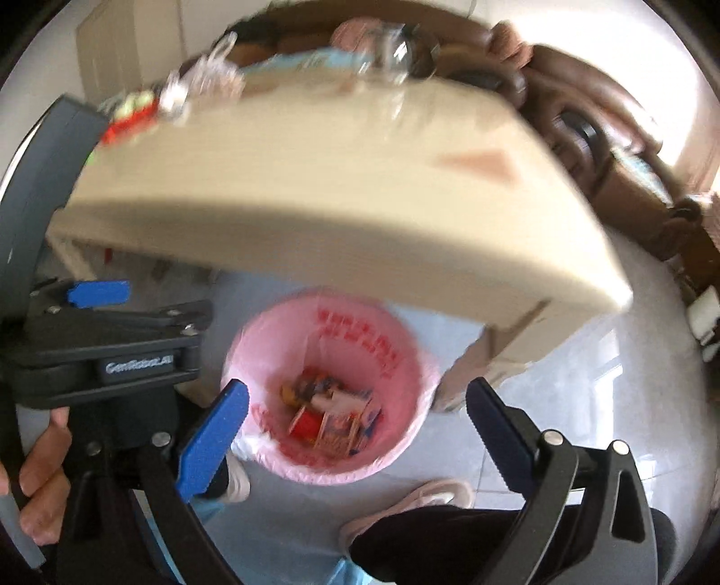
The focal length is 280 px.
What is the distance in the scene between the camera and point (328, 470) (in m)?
0.28

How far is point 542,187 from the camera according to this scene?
253 millimetres

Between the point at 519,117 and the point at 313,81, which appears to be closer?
the point at 313,81

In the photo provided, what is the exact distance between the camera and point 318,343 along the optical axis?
461mm

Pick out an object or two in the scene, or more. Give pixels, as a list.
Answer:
- brown sofa (599, 134)

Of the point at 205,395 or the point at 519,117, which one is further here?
the point at 519,117

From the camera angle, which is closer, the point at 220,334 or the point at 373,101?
the point at 373,101

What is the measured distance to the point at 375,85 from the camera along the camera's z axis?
464mm

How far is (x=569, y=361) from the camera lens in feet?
2.04

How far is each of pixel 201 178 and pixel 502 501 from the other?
0.77 metres

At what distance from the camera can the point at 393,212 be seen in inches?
7.73

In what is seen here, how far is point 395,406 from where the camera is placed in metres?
0.40

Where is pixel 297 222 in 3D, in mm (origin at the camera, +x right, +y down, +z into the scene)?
(-45, -62, 201)

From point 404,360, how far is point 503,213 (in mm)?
233

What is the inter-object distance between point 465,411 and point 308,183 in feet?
1.83

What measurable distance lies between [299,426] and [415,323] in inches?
14.95

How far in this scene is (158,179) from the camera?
0.760ft

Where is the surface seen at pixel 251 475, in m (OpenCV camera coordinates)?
(-0.216, 0.354, 0.461)
